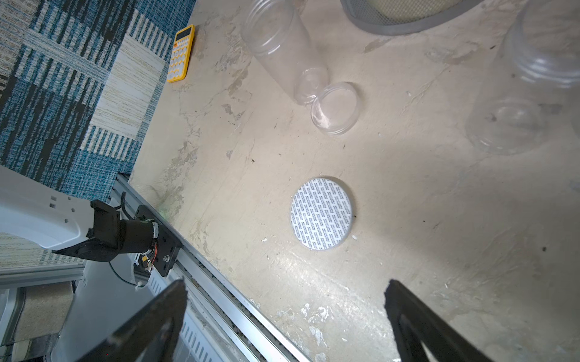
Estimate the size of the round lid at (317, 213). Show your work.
Physical size ≈ 8.2 cm
Edge pixels: (290, 217), (351, 210)
Size in the image = √((351 - 290)² + (217 - 210)²) = 61 px
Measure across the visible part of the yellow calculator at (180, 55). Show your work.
Physical size ≈ 14.5 cm
Edge pixels: (175, 81), (186, 27)
Size in the image = √((186 - 175)² + (81 - 27)²) = 55 px
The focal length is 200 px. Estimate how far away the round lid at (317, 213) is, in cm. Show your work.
Distance = focal length · physical size / size in the image = 200 · 8.2 / 61 = 26.9 cm
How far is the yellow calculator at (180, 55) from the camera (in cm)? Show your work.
Distance = focal length · physical size / size in the image = 200 · 14.5 / 55 = 52.7 cm
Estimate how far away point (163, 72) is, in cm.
65.7
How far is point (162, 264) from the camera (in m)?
0.406
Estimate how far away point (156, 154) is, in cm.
53.3
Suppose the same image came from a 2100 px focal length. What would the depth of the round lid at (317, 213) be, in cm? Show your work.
Distance = focal length · physical size / size in the image = 2100 · 8.2 / 61 = 282.3 cm
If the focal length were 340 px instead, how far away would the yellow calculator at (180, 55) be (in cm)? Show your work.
Distance = focal length · physical size / size in the image = 340 · 14.5 / 55 = 89.6 cm
